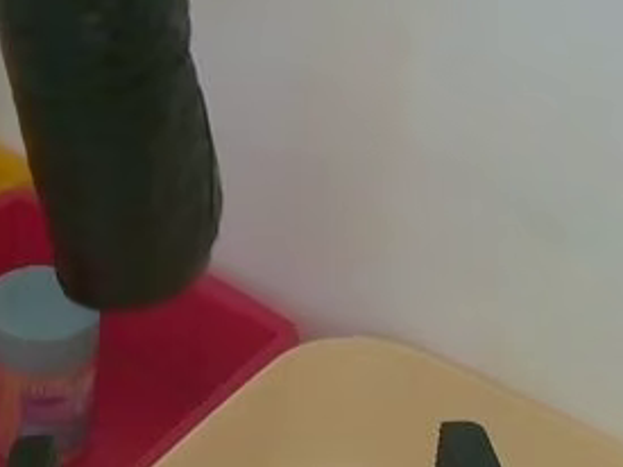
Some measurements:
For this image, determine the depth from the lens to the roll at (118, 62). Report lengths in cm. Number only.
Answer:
19.8
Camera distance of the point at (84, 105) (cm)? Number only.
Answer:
20.2
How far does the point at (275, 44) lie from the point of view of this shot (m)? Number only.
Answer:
0.378
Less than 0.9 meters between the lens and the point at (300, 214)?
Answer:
yes
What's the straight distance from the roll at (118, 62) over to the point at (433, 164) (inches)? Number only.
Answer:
7.4
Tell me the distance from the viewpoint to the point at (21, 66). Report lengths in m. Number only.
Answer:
0.198
